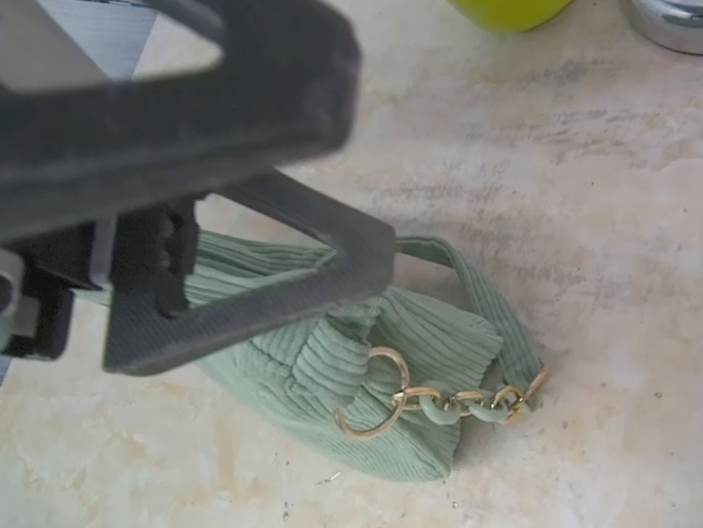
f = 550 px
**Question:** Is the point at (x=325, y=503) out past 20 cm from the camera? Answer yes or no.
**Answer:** yes

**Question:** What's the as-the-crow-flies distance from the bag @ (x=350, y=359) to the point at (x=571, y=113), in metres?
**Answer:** approximately 0.199 m

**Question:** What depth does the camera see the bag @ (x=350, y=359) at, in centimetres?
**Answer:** approximately 20.0 cm

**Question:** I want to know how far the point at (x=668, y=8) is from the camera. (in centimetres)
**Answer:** approximately 27.5 cm

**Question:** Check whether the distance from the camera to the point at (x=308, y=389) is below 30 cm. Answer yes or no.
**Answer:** yes

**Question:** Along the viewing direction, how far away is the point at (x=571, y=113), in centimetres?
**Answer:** approximately 30.7 cm

